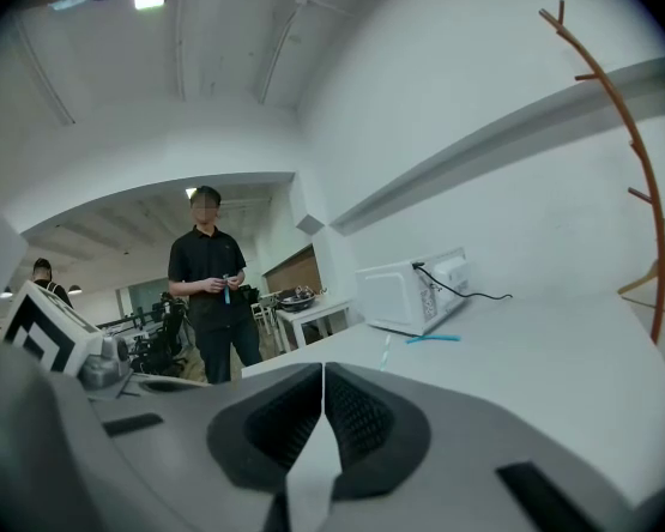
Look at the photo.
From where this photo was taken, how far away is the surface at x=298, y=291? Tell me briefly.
The distance between the lens and the surface at x=298, y=291 is 1494 mm.
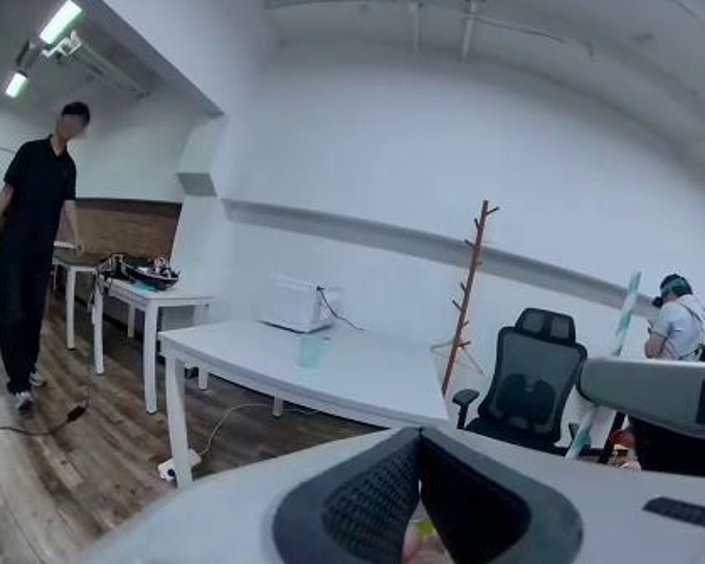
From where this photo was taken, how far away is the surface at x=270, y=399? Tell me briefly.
The distance between the lens and the surface at x=270, y=399 is 1930 mm.
